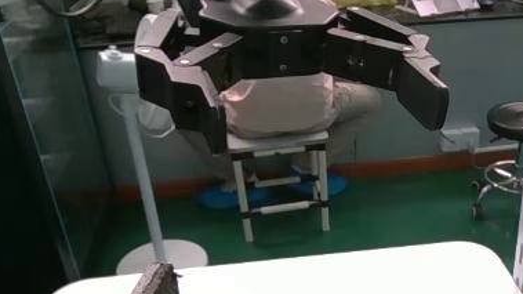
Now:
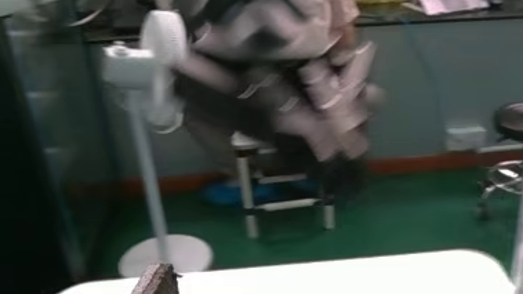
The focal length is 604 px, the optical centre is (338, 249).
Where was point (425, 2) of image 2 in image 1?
[418, 3]
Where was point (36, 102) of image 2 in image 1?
[31, 109]
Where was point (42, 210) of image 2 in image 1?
[37, 216]
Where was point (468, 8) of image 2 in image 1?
[460, 10]
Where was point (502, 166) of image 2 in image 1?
[498, 165]
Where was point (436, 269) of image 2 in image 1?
[437, 260]
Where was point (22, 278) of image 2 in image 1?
[19, 285]
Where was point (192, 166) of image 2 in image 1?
[187, 171]
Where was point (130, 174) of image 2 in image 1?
[125, 180]
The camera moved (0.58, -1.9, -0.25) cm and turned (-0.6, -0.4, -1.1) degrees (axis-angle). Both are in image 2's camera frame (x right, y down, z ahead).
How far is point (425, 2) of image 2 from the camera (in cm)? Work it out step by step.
Match in image 1: (418, 3)
Lens distortion: small
Without the rotation = (418, 3) rotated by (0.6, 0.4, 1.1) degrees = (427, -3)
Parallax in y = -3 - 2 = -5 px, too small to triangulate
Depth by eye ~ 254.7 cm
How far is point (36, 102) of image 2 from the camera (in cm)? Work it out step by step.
Match in image 1: (31, 109)
Lens distortion: small
Without the rotation = (31, 109) rotated by (0.6, 0.4, 1.1) degrees = (38, 97)
Parallax in y = 97 - 102 = -5 px, too small to triangulate
Depth by eye ~ 169.8 cm
